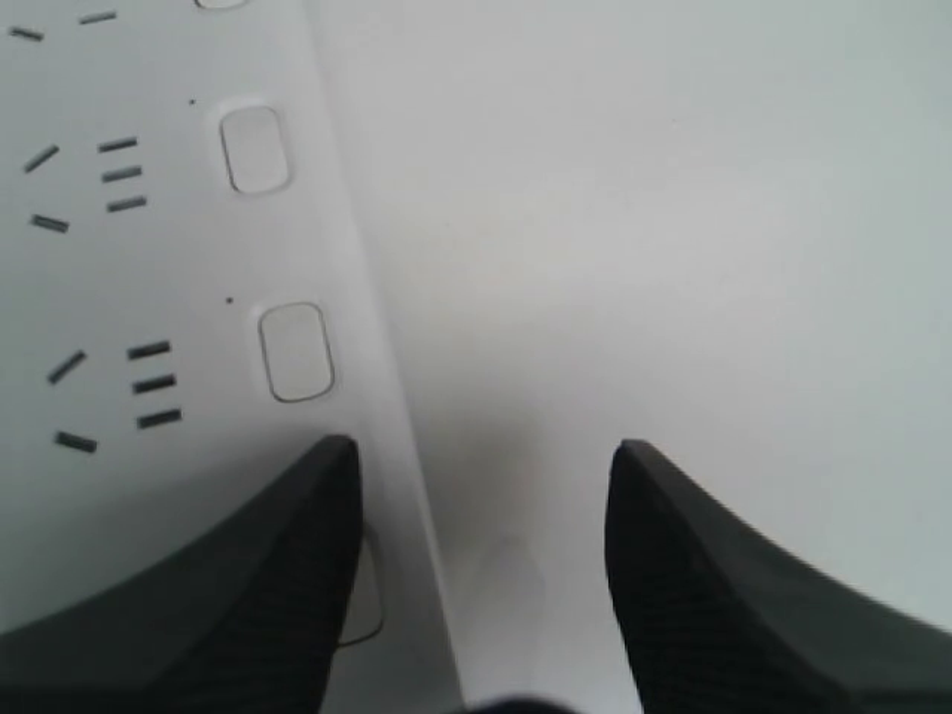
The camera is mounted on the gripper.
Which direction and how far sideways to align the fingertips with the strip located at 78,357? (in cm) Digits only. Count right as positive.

-6.9

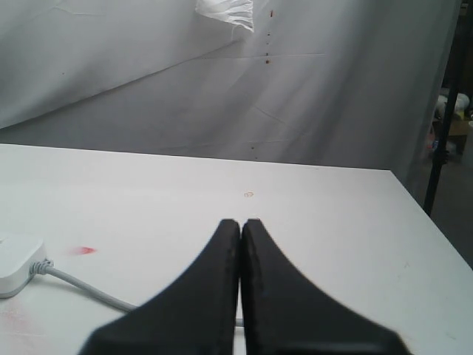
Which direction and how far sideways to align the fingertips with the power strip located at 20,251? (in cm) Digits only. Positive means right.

-22.8

